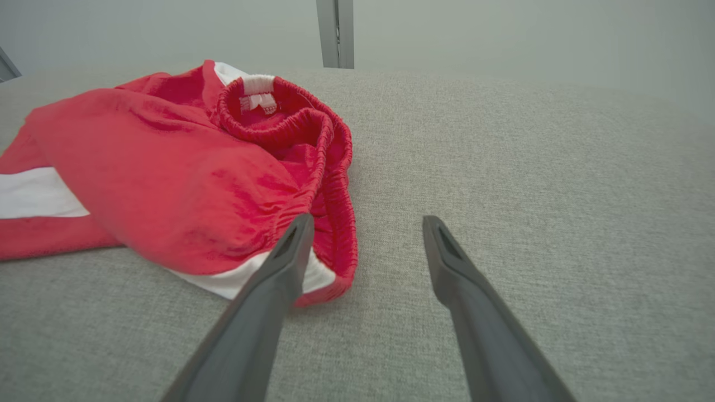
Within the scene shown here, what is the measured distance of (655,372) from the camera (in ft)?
0.368

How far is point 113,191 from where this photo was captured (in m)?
0.145

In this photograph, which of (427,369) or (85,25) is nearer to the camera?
(427,369)

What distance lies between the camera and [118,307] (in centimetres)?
13.7

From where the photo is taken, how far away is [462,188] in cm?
18.7

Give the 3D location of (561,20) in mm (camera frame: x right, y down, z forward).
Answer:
(403, -354, 530)

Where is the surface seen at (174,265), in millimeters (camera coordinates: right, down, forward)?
(-79, 29, 118)

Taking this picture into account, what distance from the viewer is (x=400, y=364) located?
11.8 centimetres

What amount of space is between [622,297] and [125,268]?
0.871 ft

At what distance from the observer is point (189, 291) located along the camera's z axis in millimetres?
141

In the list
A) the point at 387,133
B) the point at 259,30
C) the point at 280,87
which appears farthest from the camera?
the point at 259,30

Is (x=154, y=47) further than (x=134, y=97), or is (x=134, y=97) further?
(x=154, y=47)

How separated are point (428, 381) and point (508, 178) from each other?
0.472ft

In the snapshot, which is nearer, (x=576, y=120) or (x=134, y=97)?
(x=134, y=97)

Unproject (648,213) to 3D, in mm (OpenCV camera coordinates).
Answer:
(191, 9, 174)

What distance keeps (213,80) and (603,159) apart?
308 mm

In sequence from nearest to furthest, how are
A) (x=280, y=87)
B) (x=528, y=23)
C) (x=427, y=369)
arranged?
(x=427, y=369)
(x=280, y=87)
(x=528, y=23)

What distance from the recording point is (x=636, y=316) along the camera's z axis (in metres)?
0.129

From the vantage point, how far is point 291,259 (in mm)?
84

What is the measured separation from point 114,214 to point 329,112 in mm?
132

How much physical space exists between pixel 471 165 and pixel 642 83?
695 mm

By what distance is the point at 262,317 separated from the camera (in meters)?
0.067

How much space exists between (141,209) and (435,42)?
2.065 feet
